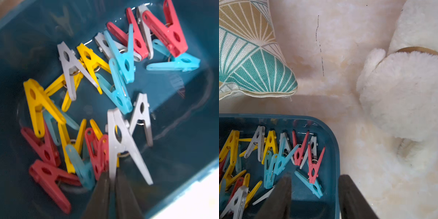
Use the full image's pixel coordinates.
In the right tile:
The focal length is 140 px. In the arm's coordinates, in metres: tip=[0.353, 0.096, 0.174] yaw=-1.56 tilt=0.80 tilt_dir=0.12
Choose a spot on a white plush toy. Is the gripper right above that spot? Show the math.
White plush toy: pixel (409, 91)
Spot straight below the gripper: (323, 169)
Error right in the picture ≈ 0.106 m
Error up in the picture ≈ 0.088 m
Picture right, in the arm's axes = (cos(yaw), sin(yaw)) = (cos(-1.56), sin(-1.56)) = (0.011, -1.000)
Picture up, in the arm's axes = (-sin(yaw), cos(yaw)) = (1.000, 0.011)
Move = error right × picture right + error up × picture up = 0.106 × (0.011, -1.000) + 0.088 × (1.000, 0.011) = (0.089, -0.105) m
Target = tip + move = (0.353, 0.096) + (0.089, -0.105) = (0.442, -0.009) m
Distance to move = √(0.089² + (-0.105)²) = 0.138 m
Lined up (within 0.02 m)? 0.138 ≥ 0.02, so no
